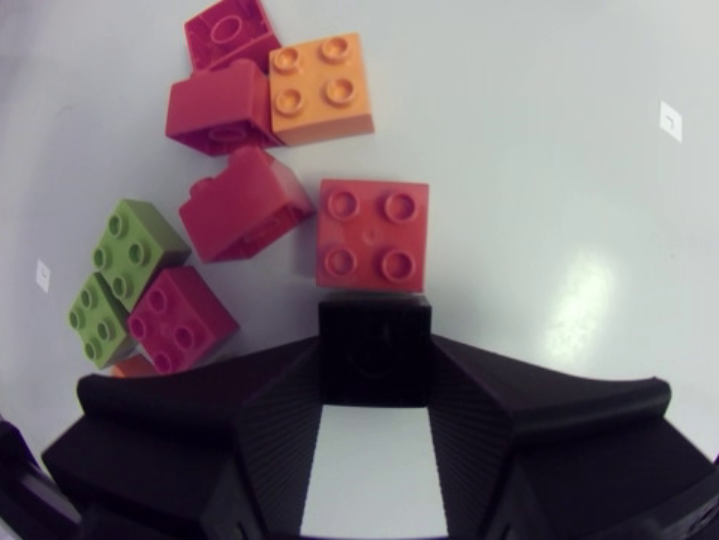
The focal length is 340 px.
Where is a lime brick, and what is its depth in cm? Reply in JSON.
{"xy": [116, 278], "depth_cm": 10.2}
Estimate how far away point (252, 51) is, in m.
0.097
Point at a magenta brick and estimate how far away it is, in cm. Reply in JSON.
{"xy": [183, 318], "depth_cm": 10.1}
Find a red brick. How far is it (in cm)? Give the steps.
Location: (373, 233)
Opposite edges: (317, 232), (426, 239)
Apparent size = √((426 - 317)² + (239 - 232)²) = 109 px
Actual size ≈ 3.1 cm
Depth = focal length · actual size / apparent size = 340 · 3.1 / 109 = 9.7 cm
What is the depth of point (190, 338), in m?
0.102
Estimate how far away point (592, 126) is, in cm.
10.9
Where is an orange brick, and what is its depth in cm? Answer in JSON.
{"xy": [318, 87], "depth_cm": 9.6}
